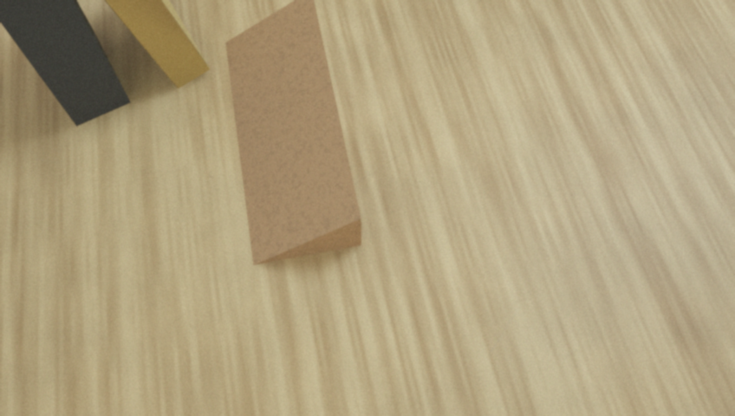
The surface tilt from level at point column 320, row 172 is 30 degrees.
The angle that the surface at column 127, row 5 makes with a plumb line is 0 degrees.
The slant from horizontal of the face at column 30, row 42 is 90 degrees.
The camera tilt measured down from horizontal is 63 degrees.
